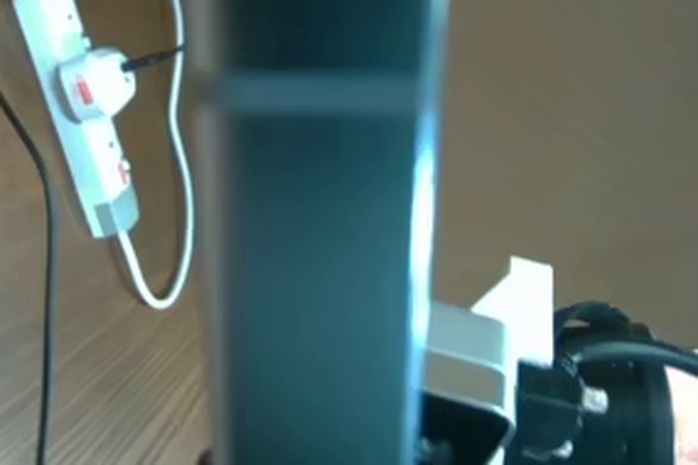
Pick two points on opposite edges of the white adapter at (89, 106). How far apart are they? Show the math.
Actual size ~ 6.6 cm
Edge pixels: (52, 118), (134, 92)
Size in the image = sqrt((134 - 52)**2 + (118 - 92)**2) = 86 px
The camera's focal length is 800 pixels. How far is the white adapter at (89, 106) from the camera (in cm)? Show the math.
Depth = focal length * actual size / size in the image = 800 * 6.6 / 86 = 61.4 cm
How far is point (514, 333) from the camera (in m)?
0.175
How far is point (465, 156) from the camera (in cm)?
97.6
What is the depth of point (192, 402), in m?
0.784
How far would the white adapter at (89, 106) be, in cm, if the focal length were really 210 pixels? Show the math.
Depth = focal length * actual size / size in the image = 210 * 6.6 / 86 = 16.1 cm
